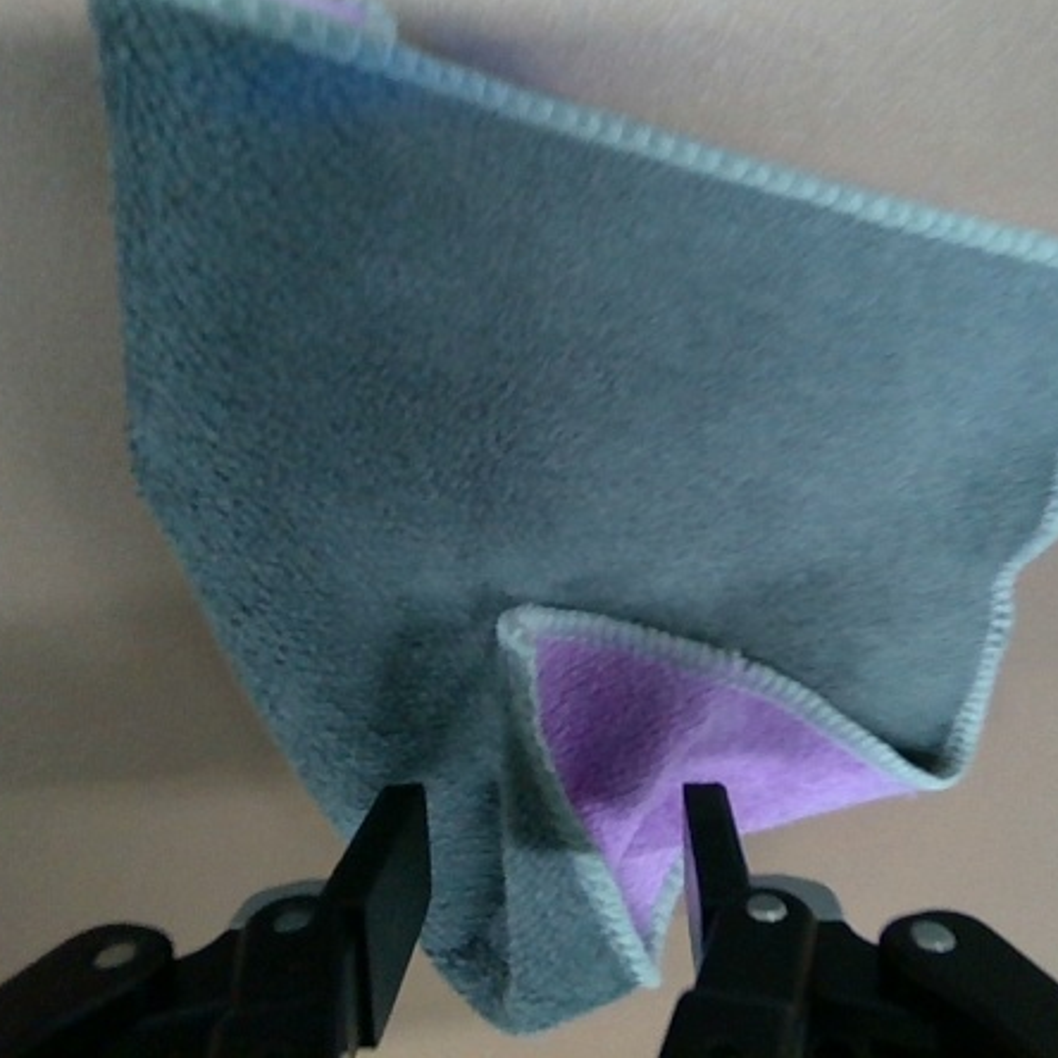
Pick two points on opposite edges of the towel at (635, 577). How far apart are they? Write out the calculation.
True size ~ 17.9 cm
Opposite edges: (130, 413), (989, 692)
Size in pixels = sqrt((989 - 130)**2 + (692 - 413)**2) = 903 px
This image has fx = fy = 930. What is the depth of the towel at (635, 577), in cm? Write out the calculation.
Depth = focal length * true size / size in pixels = 930 * 17.9 / 903 = 18.4 cm
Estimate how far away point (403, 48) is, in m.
0.135
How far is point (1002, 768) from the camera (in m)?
0.226
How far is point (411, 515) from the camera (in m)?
0.161
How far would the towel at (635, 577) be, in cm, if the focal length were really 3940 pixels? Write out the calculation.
Depth = focal length * true size / size in pixels = 3940 * 17.9 / 903 = 78.1 cm
